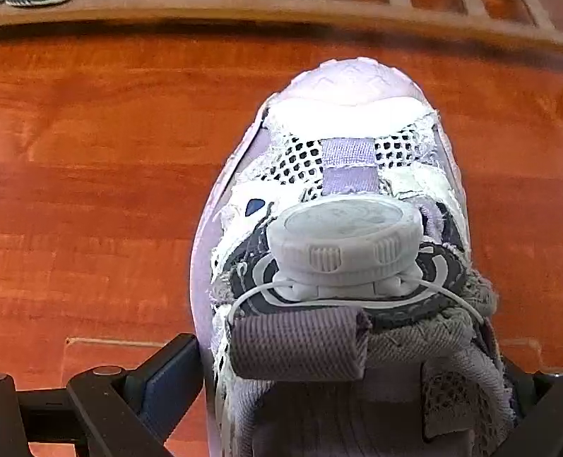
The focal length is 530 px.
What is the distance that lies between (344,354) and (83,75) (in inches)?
15.42

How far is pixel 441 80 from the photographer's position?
41.8cm

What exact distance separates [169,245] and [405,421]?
0.801 feet

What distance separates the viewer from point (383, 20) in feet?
1.264

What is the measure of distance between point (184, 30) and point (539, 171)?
322mm

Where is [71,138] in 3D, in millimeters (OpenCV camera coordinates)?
(-157, -66, 367)

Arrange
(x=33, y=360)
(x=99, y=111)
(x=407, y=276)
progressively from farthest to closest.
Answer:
(x=99, y=111) > (x=33, y=360) > (x=407, y=276)

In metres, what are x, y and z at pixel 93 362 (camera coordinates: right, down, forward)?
(-0.107, 0.076, 0.279)

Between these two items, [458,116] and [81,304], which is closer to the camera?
[81,304]

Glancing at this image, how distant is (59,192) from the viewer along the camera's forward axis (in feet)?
1.117

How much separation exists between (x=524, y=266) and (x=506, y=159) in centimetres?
9.4

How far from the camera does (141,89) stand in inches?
15.59

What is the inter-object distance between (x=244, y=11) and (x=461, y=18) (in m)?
0.176

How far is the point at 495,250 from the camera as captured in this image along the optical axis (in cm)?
33.1

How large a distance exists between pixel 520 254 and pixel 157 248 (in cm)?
23.9

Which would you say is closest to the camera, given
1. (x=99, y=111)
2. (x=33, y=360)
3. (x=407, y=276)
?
(x=407, y=276)

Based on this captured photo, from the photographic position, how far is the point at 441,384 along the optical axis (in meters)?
0.096

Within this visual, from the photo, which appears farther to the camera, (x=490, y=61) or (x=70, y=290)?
(x=490, y=61)

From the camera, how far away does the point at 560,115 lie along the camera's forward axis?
40.7 cm

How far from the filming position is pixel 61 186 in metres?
0.343

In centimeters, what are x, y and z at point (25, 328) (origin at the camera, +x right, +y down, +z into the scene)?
(-15.5, 6.0, 28.8)

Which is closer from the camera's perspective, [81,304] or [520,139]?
[81,304]

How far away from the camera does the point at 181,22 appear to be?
0.443 m
